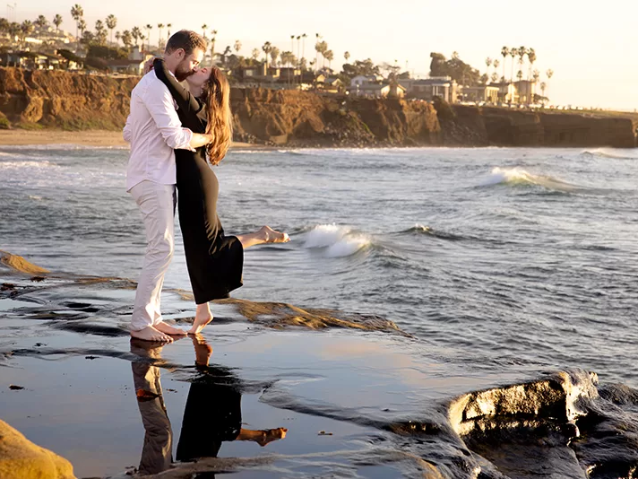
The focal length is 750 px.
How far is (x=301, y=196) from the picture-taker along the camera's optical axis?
26.5 meters

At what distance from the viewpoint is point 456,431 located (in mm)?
3533

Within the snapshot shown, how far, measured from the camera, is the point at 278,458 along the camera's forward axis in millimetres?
2917

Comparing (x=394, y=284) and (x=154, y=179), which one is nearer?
(x=154, y=179)

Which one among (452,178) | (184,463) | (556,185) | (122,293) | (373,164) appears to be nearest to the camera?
(184,463)

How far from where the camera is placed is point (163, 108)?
14.5 feet

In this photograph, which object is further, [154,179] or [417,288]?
[417,288]

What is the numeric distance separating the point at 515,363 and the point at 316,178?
33054mm

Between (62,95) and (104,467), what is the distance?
7444 cm

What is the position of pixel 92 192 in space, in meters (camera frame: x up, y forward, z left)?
(1.48, 23.54, 7.10)

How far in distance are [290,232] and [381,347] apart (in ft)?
36.6

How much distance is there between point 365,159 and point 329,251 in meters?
47.5

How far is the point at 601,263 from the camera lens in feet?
40.7

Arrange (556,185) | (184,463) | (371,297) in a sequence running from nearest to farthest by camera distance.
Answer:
(184,463), (371,297), (556,185)

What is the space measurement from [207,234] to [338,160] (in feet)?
176

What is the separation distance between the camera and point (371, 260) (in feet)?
40.3

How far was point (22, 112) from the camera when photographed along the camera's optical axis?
66781mm

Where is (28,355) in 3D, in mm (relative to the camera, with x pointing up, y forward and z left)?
(-670, 4326, 1678)

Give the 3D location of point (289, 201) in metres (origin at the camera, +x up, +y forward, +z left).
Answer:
(1.24, 24.54, 0.95)

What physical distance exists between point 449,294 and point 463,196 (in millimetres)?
17943

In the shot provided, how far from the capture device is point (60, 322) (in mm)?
5247

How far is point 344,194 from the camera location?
28.3 meters

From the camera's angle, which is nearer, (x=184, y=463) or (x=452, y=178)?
(x=184, y=463)
